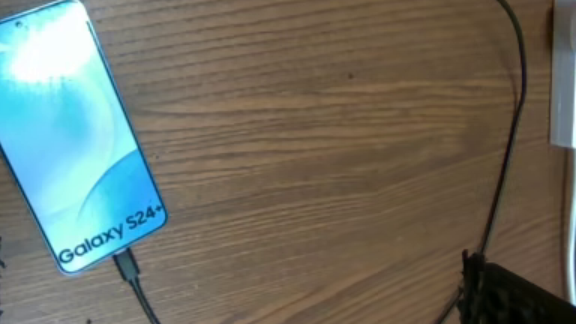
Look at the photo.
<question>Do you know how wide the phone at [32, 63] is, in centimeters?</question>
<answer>about 7.3 centimeters</answer>
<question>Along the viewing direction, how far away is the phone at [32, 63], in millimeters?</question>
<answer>about 279 millimeters</answer>
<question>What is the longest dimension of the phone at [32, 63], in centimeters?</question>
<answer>about 15.7 centimeters</answer>
